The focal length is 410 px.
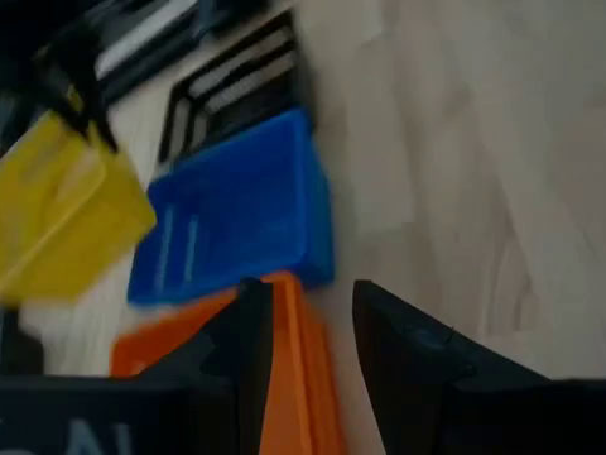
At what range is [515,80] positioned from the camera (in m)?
0.28

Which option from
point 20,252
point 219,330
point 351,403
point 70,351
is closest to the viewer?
point 219,330

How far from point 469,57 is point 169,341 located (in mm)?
302

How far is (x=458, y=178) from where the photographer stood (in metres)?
0.27

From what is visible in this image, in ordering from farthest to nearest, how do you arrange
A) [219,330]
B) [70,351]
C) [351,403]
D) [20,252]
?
[70,351] > [20,252] > [351,403] > [219,330]

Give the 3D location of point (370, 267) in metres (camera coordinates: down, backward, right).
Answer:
(0.027, -0.277, 0.045)

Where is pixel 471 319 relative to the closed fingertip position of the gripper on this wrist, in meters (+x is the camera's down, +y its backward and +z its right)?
(0.031, -0.121, 0.089)

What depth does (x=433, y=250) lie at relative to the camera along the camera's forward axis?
10.24 inches

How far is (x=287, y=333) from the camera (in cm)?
26.9

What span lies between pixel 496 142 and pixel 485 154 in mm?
11

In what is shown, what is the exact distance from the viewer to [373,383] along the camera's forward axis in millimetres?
91

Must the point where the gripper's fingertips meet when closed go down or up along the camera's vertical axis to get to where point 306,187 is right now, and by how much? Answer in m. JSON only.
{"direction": "up", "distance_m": 0.045}

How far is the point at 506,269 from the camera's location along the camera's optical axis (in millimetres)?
233

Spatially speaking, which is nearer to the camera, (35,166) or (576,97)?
(576,97)

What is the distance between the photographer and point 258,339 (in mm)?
73

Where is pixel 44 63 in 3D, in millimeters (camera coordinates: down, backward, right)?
(-105, -253, -166)

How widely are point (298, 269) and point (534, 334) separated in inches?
5.01

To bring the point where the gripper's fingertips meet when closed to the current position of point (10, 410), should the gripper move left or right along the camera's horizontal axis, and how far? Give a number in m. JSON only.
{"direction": "left", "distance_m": 0.029}

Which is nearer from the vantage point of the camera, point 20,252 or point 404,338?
point 404,338

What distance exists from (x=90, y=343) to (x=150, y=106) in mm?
336

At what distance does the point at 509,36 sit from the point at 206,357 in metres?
0.33

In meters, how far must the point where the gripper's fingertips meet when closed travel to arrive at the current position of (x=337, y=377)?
0.16

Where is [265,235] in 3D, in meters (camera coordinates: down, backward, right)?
(0.007, -0.333, -0.031)

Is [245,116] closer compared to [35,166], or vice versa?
[35,166]

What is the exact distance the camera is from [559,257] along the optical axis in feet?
0.73

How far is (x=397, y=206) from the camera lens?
0.943ft

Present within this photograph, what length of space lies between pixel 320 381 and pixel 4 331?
1.283 feet
